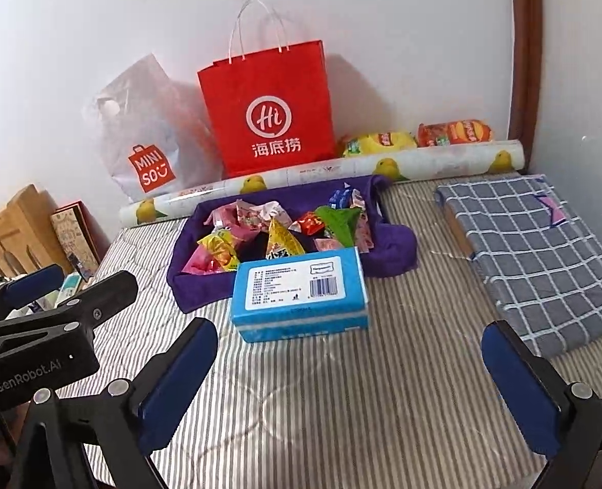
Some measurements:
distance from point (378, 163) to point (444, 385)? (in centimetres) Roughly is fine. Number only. 40
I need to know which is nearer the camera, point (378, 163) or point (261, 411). point (261, 411)
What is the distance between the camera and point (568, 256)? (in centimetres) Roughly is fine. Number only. 33
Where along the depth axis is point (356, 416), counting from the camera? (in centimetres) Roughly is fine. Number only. 29
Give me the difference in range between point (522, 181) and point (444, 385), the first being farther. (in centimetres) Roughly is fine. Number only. 17
